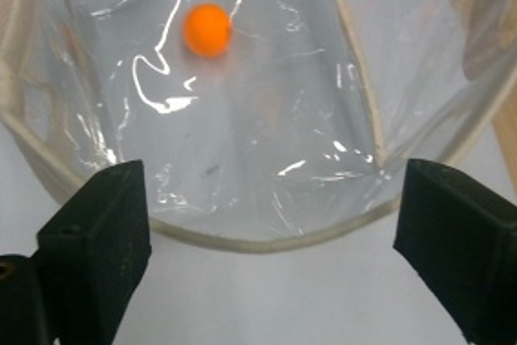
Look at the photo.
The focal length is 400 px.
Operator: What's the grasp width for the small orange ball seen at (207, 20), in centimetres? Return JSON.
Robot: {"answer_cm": 4.0}
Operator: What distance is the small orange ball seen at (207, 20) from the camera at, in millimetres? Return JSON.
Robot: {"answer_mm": 323}
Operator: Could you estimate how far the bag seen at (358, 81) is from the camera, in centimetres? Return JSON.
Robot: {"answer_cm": 34.4}
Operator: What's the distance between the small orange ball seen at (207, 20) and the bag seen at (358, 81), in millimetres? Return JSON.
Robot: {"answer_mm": 138}
